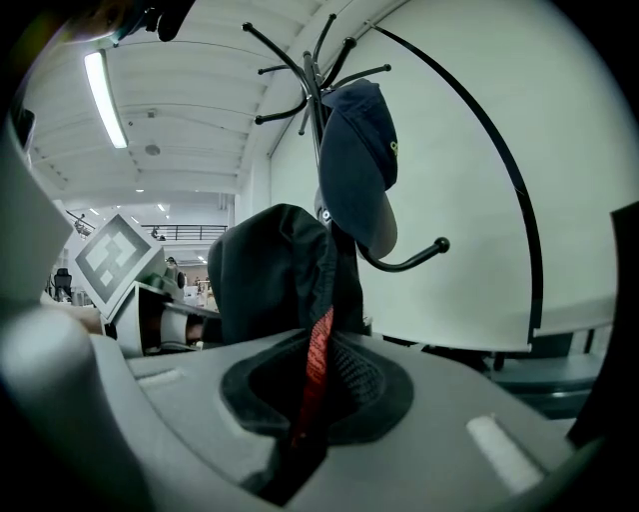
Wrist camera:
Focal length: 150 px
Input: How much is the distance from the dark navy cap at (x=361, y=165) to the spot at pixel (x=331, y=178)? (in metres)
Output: 0.035 metres
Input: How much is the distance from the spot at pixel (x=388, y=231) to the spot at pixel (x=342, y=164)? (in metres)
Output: 0.160 metres
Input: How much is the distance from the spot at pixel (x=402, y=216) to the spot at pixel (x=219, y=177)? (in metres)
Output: 3.028 metres
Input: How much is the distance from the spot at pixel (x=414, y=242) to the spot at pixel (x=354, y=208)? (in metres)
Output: 0.420 metres
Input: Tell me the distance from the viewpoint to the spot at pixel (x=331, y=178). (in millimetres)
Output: 117 millimetres
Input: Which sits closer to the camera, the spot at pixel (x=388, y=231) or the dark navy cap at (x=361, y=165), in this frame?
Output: the dark navy cap at (x=361, y=165)
